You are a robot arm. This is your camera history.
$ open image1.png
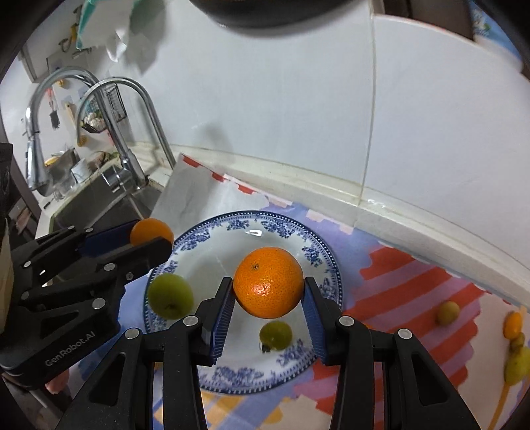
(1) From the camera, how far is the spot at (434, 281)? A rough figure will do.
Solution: ~17 cm
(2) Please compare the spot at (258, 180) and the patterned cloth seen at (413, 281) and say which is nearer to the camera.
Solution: the patterned cloth seen at (413, 281)
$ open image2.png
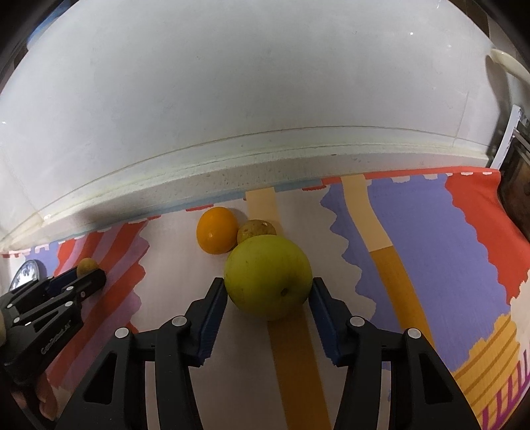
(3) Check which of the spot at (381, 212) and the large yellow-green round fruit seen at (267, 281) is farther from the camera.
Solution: the spot at (381, 212)
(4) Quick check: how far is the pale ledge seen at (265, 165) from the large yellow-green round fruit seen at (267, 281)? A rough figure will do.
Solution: ~10 cm
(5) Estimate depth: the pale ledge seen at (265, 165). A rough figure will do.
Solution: ~16 cm
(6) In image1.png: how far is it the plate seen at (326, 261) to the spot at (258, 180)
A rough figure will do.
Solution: ~15 cm
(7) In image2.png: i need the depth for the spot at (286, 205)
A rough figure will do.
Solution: ~17 cm
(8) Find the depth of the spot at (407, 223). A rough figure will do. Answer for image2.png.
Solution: ~16 cm
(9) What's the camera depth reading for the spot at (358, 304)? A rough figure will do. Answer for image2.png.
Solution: ~12 cm
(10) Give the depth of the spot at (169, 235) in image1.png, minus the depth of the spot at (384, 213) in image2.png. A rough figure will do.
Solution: -3 cm
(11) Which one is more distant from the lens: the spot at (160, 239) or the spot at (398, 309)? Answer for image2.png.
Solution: the spot at (160, 239)
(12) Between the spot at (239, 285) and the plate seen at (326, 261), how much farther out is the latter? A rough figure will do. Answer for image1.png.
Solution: ~10 cm
